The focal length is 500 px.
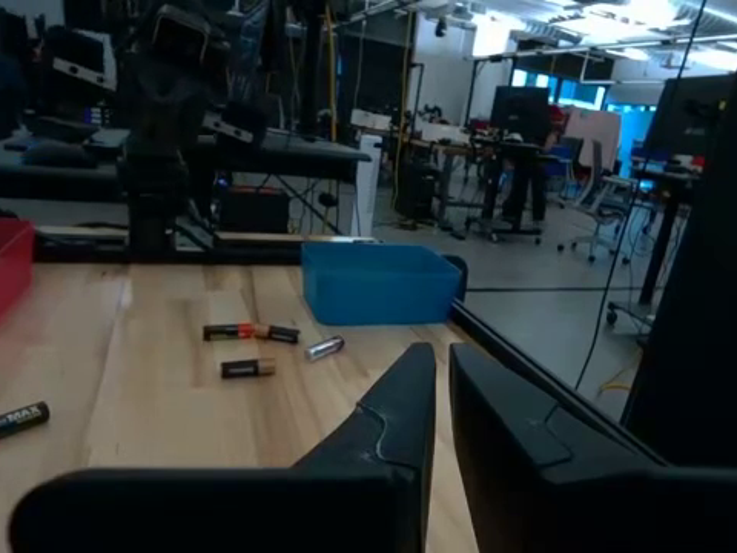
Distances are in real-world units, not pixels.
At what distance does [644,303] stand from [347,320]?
3.25 meters

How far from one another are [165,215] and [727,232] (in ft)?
4.58

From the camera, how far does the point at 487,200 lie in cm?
515.5

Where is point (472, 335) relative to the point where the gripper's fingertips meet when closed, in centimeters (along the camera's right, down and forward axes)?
(11.0, 5.2, 48.6)

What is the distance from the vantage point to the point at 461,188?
5582 millimetres

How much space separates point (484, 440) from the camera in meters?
0.08

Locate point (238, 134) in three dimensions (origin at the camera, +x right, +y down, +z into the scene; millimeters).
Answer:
(-128, -141, 502)

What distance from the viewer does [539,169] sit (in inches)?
191.59

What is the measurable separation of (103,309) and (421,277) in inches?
14.06

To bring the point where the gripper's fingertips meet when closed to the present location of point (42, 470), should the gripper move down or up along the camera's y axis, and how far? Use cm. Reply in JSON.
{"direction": "down", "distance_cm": 10.4}

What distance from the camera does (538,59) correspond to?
5178 mm

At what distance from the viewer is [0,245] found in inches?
23.57

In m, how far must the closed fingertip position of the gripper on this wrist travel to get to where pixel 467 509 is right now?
0.26

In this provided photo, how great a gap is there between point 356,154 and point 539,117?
397.8 cm

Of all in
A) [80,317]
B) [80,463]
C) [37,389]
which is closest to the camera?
[80,463]

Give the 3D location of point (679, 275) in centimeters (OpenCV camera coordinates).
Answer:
(96.6, -0.2, 149.1)

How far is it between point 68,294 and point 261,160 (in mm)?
553

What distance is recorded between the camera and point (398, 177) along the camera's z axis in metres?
5.24

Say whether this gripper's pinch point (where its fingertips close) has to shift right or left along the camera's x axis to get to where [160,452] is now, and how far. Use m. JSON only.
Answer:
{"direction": "left", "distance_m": 0.160}

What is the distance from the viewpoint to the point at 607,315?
3.16 meters

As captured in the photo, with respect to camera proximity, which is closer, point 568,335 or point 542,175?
point 568,335

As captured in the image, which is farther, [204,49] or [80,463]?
[204,49]

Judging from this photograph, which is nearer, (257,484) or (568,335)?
(257,484)

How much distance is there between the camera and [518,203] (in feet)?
16.37

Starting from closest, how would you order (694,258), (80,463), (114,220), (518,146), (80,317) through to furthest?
1. (80,463)
2. (80,317)
3. (114,220)
4. (694,258)
5. (518,146)

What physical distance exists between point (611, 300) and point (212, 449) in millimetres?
3514

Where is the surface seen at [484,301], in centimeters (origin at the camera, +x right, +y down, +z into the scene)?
(75.9, 16.6, 320.9)
